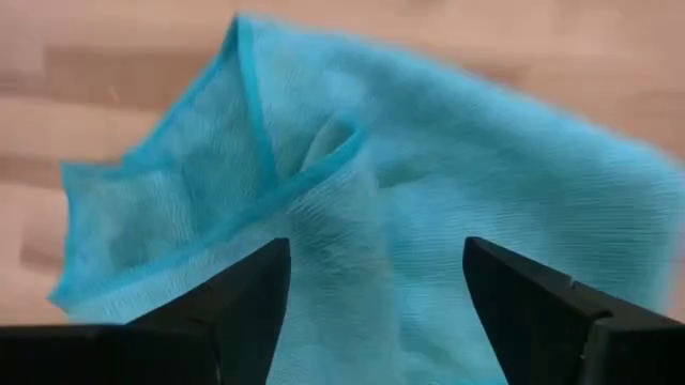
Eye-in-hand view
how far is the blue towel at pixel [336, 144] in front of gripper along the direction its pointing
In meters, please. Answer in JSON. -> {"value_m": 0.050}
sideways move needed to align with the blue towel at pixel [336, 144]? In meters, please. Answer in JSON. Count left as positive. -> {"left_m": 0.016}
